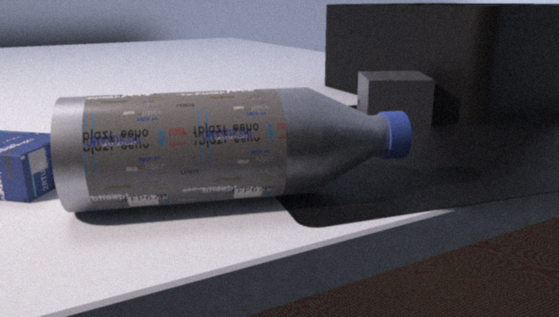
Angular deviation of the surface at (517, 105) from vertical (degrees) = 0
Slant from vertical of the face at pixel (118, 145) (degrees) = 22
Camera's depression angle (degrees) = 18
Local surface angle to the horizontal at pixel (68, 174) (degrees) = 87
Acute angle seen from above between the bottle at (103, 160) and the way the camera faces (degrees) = 79
